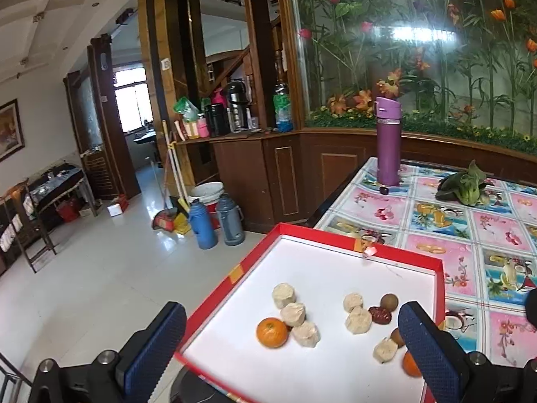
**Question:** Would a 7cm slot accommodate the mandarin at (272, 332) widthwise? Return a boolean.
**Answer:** True

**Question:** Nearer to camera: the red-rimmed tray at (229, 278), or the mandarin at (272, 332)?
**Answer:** The mandarin is the nearer one.

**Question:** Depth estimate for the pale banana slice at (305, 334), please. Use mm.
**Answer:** About 241mm.

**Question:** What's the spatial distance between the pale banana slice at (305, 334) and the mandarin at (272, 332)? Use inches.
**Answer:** They're about 1.3in apart.

